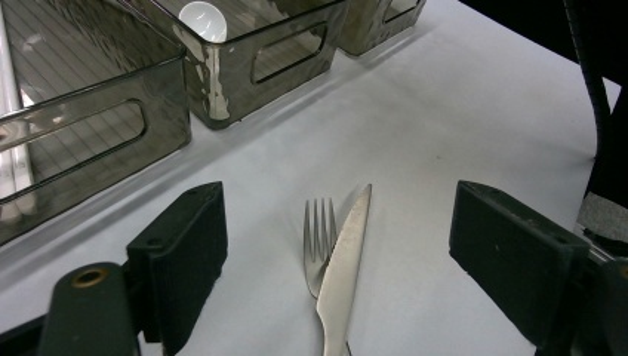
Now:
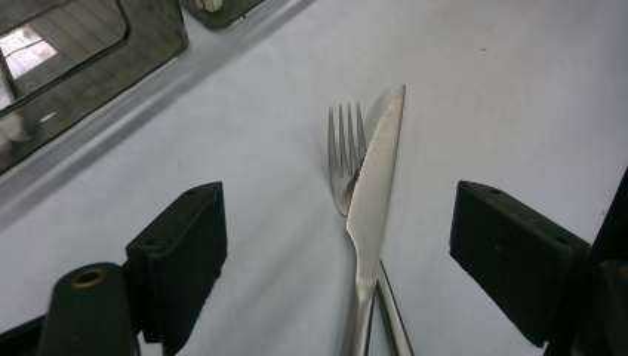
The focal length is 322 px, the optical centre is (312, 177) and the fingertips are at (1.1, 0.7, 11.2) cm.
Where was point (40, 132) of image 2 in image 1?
[49, 208]
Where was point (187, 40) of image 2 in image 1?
[190, 137]
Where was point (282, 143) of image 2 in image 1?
[263, 228]
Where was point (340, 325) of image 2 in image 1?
out of view
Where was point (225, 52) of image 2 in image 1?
[222, 148]
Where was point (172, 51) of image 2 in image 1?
[177, 144]
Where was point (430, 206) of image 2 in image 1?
[393, 292]
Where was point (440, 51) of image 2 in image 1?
[402, 157]
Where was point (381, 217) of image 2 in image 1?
[348, 300]
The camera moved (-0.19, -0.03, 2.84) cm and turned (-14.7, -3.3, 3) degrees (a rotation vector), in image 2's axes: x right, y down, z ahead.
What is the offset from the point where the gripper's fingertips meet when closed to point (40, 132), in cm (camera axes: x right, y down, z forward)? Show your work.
In image 1: (49, 208)
Lens distortion: small
Corrected for the turn = (49, 208) rotated by (14.7, 3.3, -3) degrees = (78, 138)
Disparity in x = 78 - 40 = 38 px
Pixels from centre = 78 - 312 = -234 px
Depth = (focal length * move right - pixels from centre * move ahead) / disparity = (322 * (-0.19) - (-234) * 2.84) / 38 = (-61.18 - (-664.56)) / 38 = 603.38 / 38 = 15.9 cm
Right of the camera ~ -13.6 cm
Down from the camera ~ -2.3 cm
From the fingertips = (right, down, depth) - fingertips = (-13.6, -2.3, 15.9) - (1.1, 0.7, 11.2) = (-14.7, -3.0, 4.7) cm
Between the fingers? no
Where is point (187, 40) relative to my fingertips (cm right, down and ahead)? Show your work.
In image 1: (190, 137)
Lens distortion: small
Corrected for the turn = (190, 137) rotated by (14.7, 3.3, -3) degrees = (200, 57)
Disparity in y = 57 - 40 = 17 px
Pixels from centre = 57 - 177 = -120 px
Depth = (focal length * move down - pixels from centre * move ahead) / disparity = (322 * (-0.03) - (-120) * 2.84) / 17 = (-9.66 - (-340.8)) / 17 = 331.14 / 17 = 19.5 cm
Right of the camera = (x - centre x) * depth / focal length = (187 - 312) * 19.5 / 322 = -7.6 cm
Down from the camera = (y - centre y) * depth / focal length = (40 - 177) * 19.5 / 322 = -8.3 cm
From the fingertips = (right, down, depth) - fingertips = (-7.6, -8.3, 19.5) - (1.1, 0.7, 11.2) = (-8.7, -9.0, 8.3) cm
Between the fingers? no
